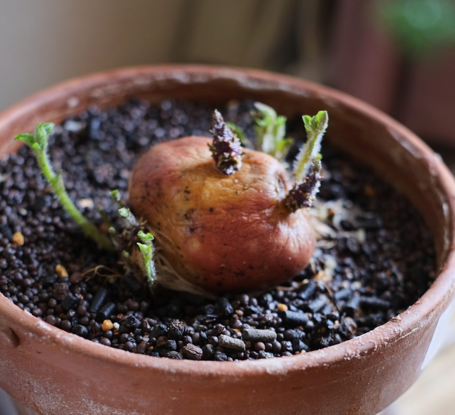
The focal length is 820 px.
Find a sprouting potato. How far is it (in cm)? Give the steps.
Pixel: (219, 218)
Opposite edges: (133, 172), (305, 266)
Size in pixels = sqrt((305 - 133)**2 + (266 - 172)**2) = 196 px
Real size ~ 6.5 cm
Distance = focal length * real size / size in pixels = 820 * 6.5 / 196 = 27.2 cm
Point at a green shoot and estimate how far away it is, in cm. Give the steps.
Pixel: (58, 182)
Opposite edges: (31, 134), (103, 248)
Size in pixels = sqrt((103 - 31)**2 + (248 - 134)**2) = 135 px
Real size ~ 4.6 cm
Distance = focal length * real size / size in pixels = 820 * 4.6 / 135 = 27.9 cm
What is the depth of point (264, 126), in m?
0.312
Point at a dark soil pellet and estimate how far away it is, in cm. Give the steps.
Pixel: (258, 335)
Opposite edges: (241, 334), (276, 336)
Size in pixels = sqrt((276 - 241)**2 + (336 - 334)**2) = 35 px
Real size ~ 1.1 cm
Distance = focal length * real size / size in pixels = 820 * 1.1 / 35 = 25.8 cm
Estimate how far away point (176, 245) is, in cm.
27.2
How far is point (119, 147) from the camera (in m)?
0.348
